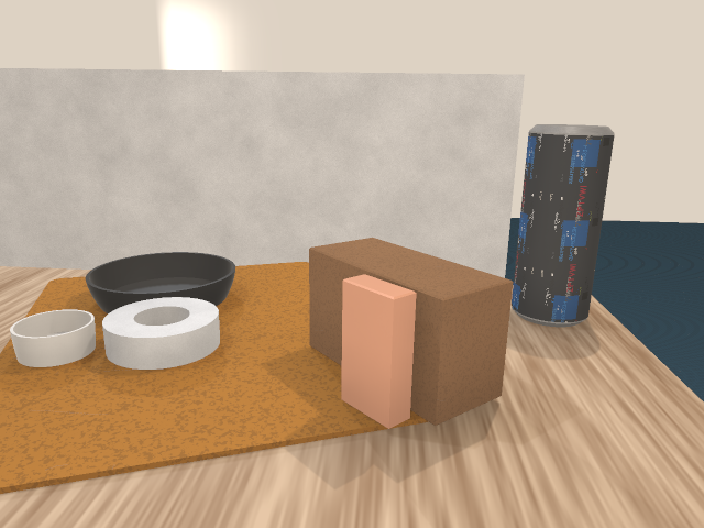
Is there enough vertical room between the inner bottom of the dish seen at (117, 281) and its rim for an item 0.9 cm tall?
yes
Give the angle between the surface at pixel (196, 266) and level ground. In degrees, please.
70 degrees
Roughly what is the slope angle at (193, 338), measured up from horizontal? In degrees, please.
90 degrees
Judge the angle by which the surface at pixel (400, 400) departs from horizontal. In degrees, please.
90 degrees
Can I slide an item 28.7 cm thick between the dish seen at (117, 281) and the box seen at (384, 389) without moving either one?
no
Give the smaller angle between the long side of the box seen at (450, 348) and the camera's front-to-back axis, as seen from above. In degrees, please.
37 degrees
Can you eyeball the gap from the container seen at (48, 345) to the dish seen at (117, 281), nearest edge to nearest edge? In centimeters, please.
2.7 cm
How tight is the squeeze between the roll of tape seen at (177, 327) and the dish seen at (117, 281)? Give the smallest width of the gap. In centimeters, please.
0.3 cm
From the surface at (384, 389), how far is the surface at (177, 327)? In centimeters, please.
13.3 cm
